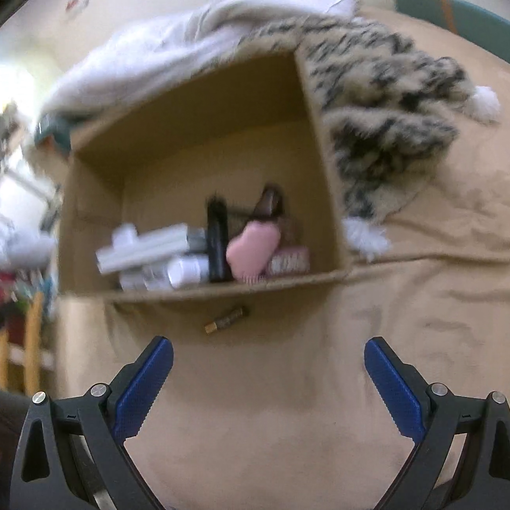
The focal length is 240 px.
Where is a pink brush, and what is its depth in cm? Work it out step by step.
Pixel: (249, 252)
Opposite edges: (235, 278), (264, 222)
Apparent size = sqrt((264 - 235)^2 + (278 - 222)^2) = 63 px
Actual size ≈ 5.4 cm
Distance = focal length * actual size / apparent size = 240 * 5.4 / 63 = 20.6 cm
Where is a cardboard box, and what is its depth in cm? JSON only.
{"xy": [238, 128], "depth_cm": 24.2}
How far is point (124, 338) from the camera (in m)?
0.244
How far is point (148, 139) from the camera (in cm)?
23.0
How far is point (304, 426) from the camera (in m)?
0.167
